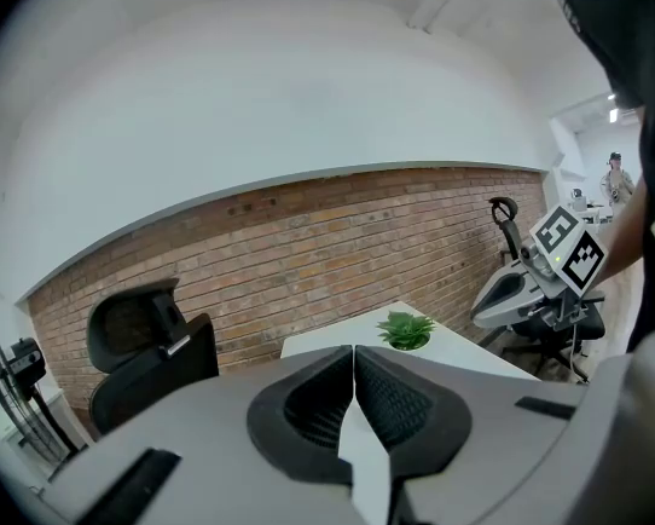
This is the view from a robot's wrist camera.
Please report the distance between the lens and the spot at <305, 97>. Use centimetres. The depth of the spot at <305, 97> is 64.6 cm.
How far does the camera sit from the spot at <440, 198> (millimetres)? Along the camera's viewing axis, the spot at <440, 198> is 959 mm out.
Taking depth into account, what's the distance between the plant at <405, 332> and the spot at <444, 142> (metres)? The spot at <444, 142> lies at a distance from the plant at <405, 332> of about 1.050 m.
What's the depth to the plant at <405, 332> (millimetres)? The plant at <405, 332> sits 407 mm from the camera.
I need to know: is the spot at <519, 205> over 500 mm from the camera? Yes
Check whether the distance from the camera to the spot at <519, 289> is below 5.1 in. No
